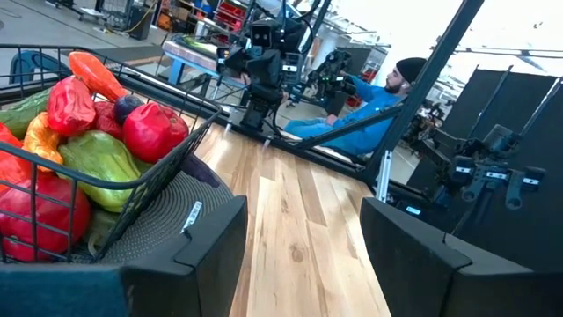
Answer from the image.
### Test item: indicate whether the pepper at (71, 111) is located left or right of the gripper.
Left

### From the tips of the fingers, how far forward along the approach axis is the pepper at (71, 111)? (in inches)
6.8 in

